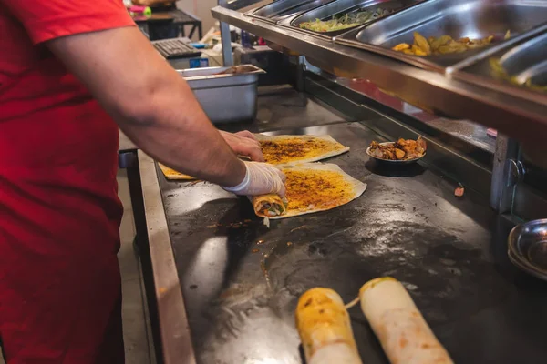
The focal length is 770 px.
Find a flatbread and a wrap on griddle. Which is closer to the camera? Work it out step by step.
Flatbread: pixel (283, 150), depth ≈ 169.6 cm
Wrap on griddle: pixel (309, 191), depth ≈ 146.2 cm
Compare the depths: 146.2 < 169.6
Answer: wrap on griddle
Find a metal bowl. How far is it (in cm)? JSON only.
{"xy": [392, 161], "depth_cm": 152.2}
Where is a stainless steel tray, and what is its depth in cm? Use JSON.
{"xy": [224, 92], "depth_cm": 187.6}
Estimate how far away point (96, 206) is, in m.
1.335
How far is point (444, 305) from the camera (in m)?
1.126
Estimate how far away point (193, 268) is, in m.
1.227
